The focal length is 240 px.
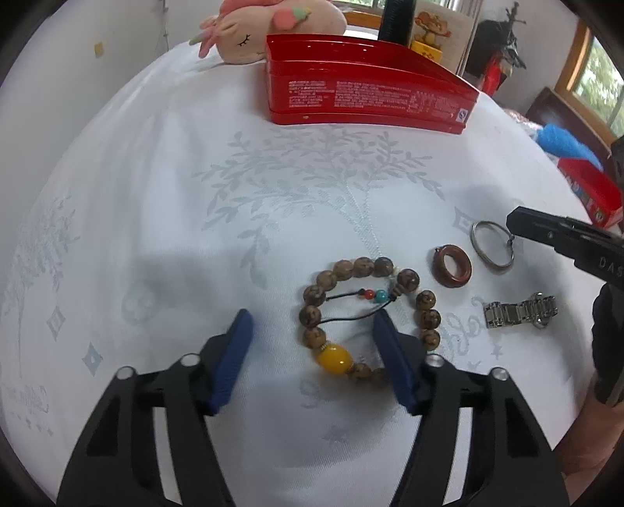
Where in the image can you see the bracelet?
[371, 312]

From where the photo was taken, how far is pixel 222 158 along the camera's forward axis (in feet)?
0.593

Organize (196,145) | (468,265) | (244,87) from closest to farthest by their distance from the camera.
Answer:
(468,265) → (196,145) → (244,87)

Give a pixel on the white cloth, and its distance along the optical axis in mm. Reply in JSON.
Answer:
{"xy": [195, 203], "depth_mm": 155}

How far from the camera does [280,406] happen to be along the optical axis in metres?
0.098

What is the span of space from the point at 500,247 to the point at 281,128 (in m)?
0.225

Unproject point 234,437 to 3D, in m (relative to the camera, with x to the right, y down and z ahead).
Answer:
(-0.038, 0.088, 0.087)

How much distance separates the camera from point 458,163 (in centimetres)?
20.4

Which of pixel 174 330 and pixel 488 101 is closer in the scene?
pixel 174 330

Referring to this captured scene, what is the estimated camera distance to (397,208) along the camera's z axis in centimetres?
16.3

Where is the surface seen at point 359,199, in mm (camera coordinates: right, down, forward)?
(33, -41, 164)

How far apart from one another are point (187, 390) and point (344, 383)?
7.5 centimetres

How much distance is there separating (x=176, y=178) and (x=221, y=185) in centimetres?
4.6

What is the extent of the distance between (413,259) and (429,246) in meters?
0.018

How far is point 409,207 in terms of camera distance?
165 millimetres

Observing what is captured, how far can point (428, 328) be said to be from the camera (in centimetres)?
11.6

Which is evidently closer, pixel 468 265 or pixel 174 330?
pixel 174 330

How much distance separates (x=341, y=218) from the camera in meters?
0.155

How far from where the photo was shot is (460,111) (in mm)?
208
